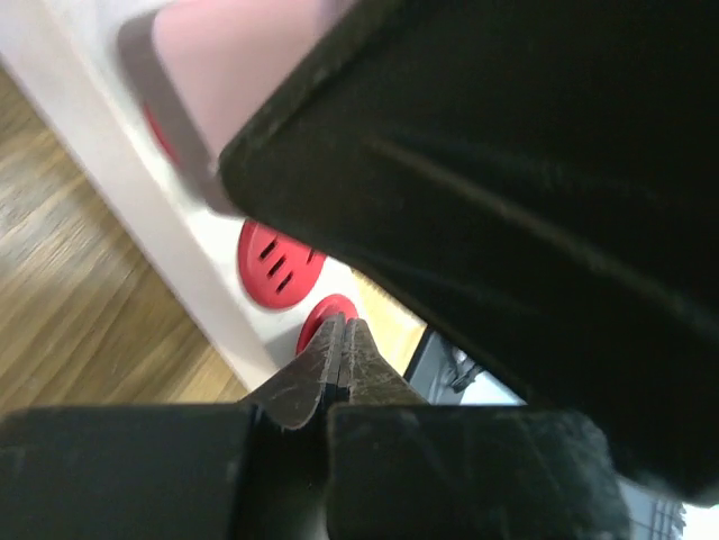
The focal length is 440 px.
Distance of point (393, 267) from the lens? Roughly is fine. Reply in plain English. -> Roughly 0.06 meters from the viewpoint.
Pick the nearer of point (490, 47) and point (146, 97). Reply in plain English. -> That would be point (490, 47).
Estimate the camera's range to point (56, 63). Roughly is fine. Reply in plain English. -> The camera is 0.08 meters from point (56, 63).
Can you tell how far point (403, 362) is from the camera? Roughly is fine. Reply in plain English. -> 0.30 meters.
